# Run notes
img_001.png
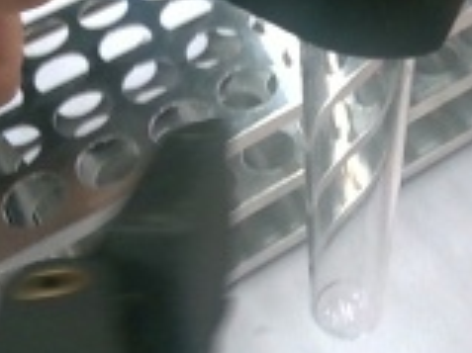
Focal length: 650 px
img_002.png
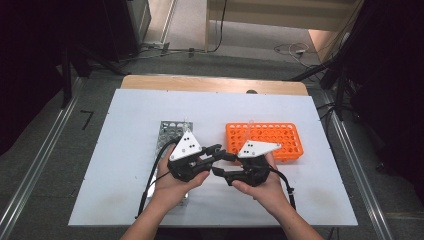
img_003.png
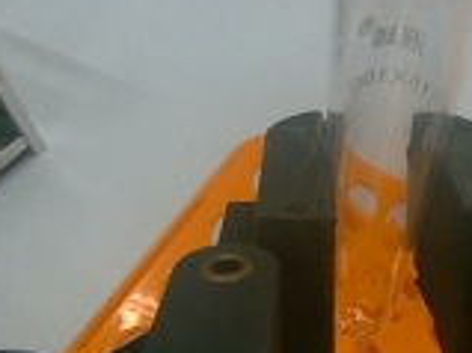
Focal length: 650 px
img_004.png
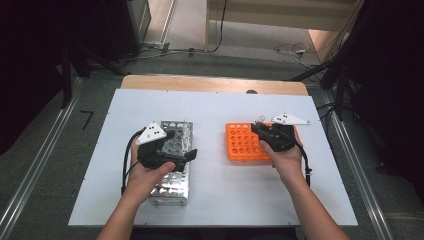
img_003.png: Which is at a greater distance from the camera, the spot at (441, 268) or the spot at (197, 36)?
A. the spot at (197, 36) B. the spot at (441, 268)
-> A.
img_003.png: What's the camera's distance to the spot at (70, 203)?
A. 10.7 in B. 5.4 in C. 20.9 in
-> A.
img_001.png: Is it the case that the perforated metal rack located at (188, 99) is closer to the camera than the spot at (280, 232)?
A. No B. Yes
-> B.
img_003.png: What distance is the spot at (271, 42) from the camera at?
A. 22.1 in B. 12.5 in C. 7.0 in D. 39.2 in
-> B.
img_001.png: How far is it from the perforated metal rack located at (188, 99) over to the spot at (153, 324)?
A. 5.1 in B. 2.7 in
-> A.
